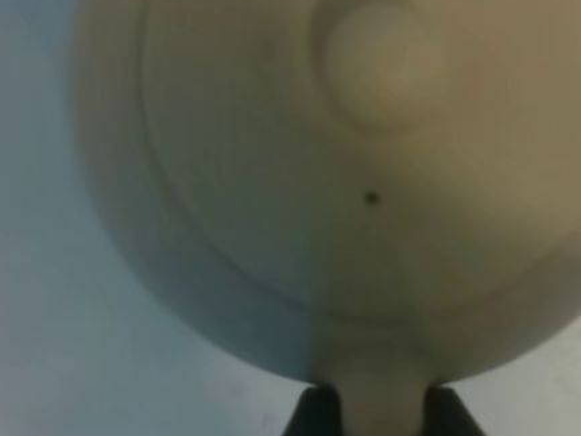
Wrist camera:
Q: Give me the range from the camera to the spot at (88, 374). Give it in m.
A: 0.211 metres.
Q: Depth estimate for the spot at (117, 257), please. Give it in m.
A: 0.203 metres.
Q: Which object has the greater depth, the spot at (308, 425) or the spot at (553, 369)?
A: The spot at (553, 369).
Q: depth of the spot at (14, 263)
Give it in m.
A: 0.207 metres.
Q: How far back from the lens is the spot at (74, 358), in m?
A: 0.211 metres.
